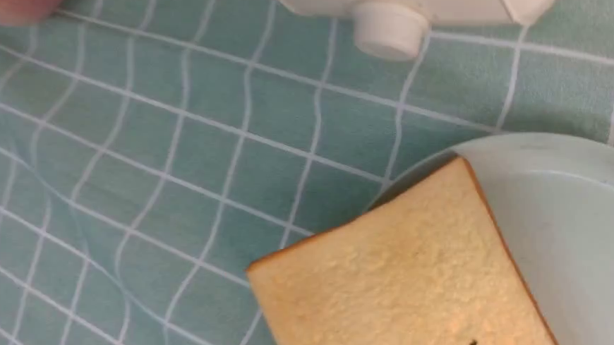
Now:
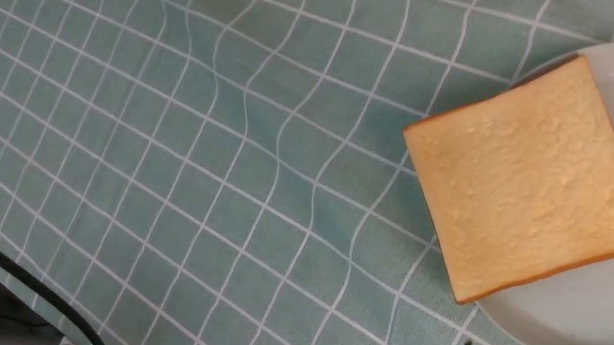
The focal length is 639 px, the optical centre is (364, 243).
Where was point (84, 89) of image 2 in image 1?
out of view
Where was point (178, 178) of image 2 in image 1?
[21, 311]
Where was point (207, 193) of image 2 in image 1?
[55, 328]
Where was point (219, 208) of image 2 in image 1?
out of view
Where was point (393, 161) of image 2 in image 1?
hidden
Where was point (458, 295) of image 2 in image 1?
out of view
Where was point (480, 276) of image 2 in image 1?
out of view
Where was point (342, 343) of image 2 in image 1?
out of view
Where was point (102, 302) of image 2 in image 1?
out of view
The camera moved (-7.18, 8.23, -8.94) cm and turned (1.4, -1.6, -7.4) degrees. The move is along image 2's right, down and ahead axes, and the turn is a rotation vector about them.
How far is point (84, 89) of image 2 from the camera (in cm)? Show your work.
Same point in image 1: out of view, so can't triangulate
Estimated depth ≈ 62.5 cm
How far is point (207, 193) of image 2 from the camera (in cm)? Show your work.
Same point in image 1: (55, 328)
Lens distortion: small
Corrected for the turn = (55, 328) rotated by (-1.4, 1.6, 7.4) degrees = (67, 304)
Parallax in x = 67 - 207 = -140 px
Pixels from centre = 67 - 364 = -297 px
Depth = (focal length · move right - pixels from centre · move ahead) / parallax = (639 · (-7.18) - (-297) · (-8.94)) / (-140) = (-4588.02 - 2655.18) / (-140) = -7243.2 / (-140) = 51.7 cm
